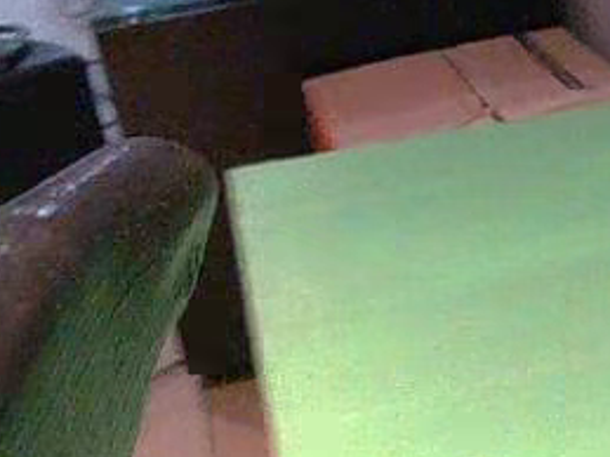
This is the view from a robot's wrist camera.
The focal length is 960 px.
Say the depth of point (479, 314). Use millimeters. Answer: 514
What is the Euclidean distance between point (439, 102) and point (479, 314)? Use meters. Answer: 0.447
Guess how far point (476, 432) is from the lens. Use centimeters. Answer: 44.8
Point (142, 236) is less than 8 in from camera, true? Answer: yes
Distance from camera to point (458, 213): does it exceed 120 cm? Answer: no
